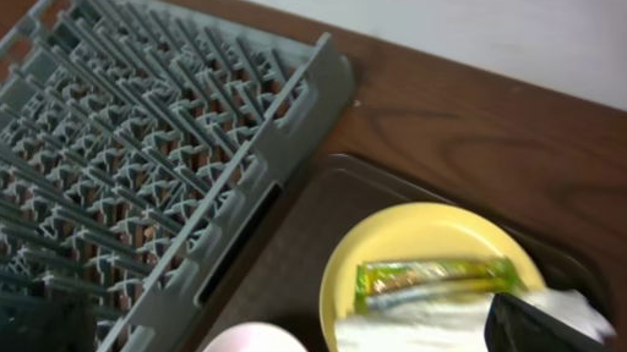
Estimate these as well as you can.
pixel <262, 234> depth from viewpoint - 433 mm
deeper of pixel <69, 350> and pixel <236, 45> - Pixel <236, 45>
sensor-to-pixel <200, 253> distance - 375 mm
pixel <566, 16> z distance from camera - 354 mm
pixel <102, 231> depth from viewpoint - 472 mm
estimated depth of pixel <461, 232> - 384 mm
